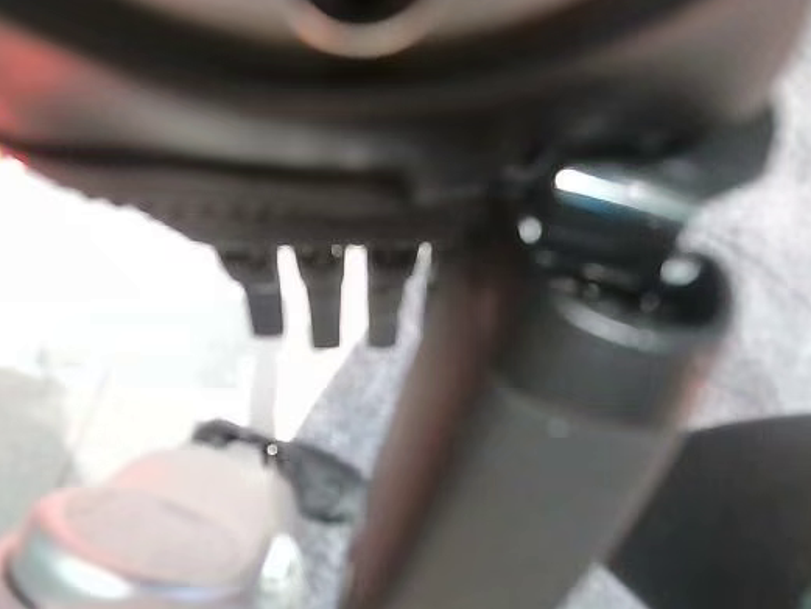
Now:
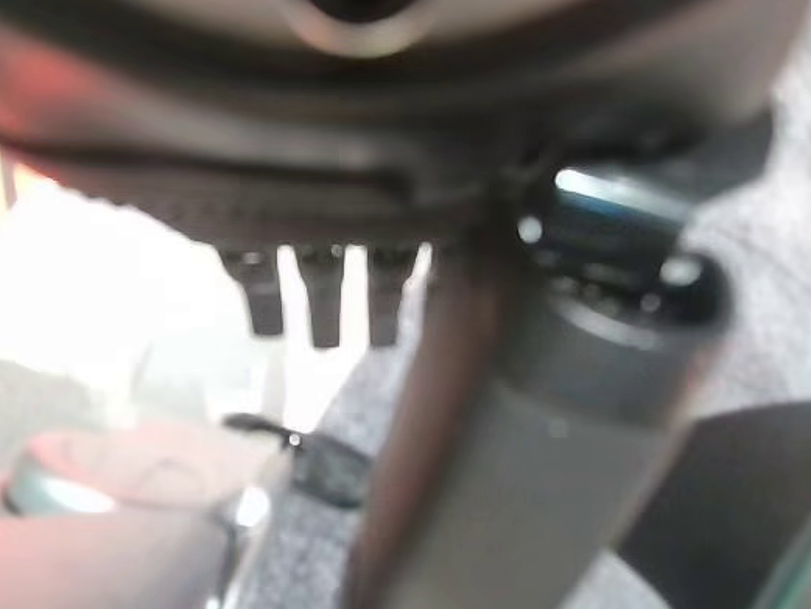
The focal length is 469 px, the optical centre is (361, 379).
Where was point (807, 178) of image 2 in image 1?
[796, 182]
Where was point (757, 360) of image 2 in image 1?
[747, 366]
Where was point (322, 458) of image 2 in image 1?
[303, 469]
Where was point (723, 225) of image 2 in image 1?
[714, 228]
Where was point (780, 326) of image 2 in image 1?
[770, 332]
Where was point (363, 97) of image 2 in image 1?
on the gripper
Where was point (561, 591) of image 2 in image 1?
on the gripper
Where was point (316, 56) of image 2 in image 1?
on the gripper
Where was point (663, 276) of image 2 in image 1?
on the gripper
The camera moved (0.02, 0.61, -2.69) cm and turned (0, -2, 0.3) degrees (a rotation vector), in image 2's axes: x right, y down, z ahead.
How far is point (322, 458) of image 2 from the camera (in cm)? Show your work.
Match in image 1: (303, 469)
Lens distortion: small
Without the rotation = (303, 469) rotated by (0, 2, -0.3) degrees = (320, 469)
Parallax in y = 469 - 458 = 11 px
Pixels from centre = 469 - 379 = 90 px
Depth = (focal length · move down - pixels from centre · move ahead) / parallax = (469 · 0.61 - 90 · (-2.69)) / 11 = (286.09 - (-242.1)) / 11 = 528.19 / 11 = 48.0 cm
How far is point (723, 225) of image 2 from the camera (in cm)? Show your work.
Match in image 1: (714, 228)
Lens distortion: small
Without the rotation = (714, 228) rotated by (0, 2, -0.3) degrees = (740, 222)
Parallax in x = 740 - 723 = 17 px
Pixels from centre = 740 - 361 = 379 px
Depth = (focal length · move right - pixels from centre · move ahead) / parallax = (469 · 0.02 - 379 · (-2.69)) / 17 = (9.38 - (-1019.51)) / 17 = 1028.89 / 17 = 60.5 cm
